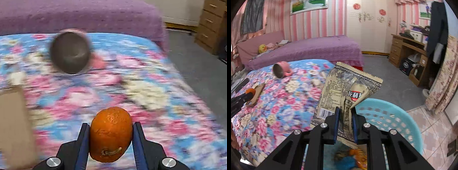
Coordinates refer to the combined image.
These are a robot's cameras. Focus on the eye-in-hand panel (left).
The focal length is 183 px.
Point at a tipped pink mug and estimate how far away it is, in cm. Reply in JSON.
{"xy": [71, 54], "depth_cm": 33.4}
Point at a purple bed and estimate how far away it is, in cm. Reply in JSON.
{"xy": [28, 14], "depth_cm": 86.4}
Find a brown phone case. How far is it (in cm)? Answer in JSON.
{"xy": [4, 129], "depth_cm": 19.3}
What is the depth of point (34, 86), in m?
0.271
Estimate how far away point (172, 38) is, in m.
2.196
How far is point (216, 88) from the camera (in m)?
1.292
